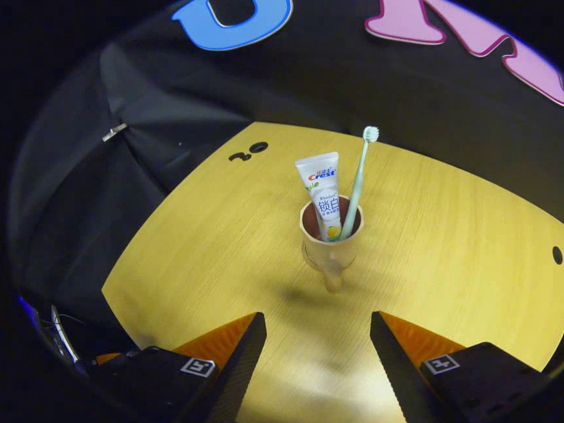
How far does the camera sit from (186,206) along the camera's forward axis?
1.588 ft

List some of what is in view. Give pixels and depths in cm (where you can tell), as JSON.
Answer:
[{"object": "cup", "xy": [330, 245]}, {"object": "bench", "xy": [449, 232], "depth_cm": 28.1}]

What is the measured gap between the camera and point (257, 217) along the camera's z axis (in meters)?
0.407

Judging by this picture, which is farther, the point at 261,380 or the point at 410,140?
the point at 410,140

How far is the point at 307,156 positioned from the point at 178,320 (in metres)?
0.494

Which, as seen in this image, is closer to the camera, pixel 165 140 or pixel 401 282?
pixel 401 282

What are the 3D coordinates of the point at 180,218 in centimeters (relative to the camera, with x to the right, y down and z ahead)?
(-24.5, 1.5, 46.1)

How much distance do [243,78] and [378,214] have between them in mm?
494

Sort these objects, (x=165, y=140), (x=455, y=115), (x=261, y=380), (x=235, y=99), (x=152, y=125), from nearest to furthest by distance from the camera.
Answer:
(x=261, y=380) < (x=455, y=115) < (x=235, y=99) < (x=152, y=125) < (x=165, y=140)

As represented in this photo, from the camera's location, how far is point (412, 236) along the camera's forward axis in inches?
11.78

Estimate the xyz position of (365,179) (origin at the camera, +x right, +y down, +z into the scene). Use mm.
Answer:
(172, -79, 407)

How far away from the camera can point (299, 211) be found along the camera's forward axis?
0.393 meters

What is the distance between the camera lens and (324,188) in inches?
8.77

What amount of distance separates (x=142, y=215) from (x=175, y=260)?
646 millimetres

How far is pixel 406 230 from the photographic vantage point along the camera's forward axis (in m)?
0.310

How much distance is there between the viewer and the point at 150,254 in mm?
423

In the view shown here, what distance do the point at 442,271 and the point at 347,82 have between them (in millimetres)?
432

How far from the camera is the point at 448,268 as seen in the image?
0.245 meters
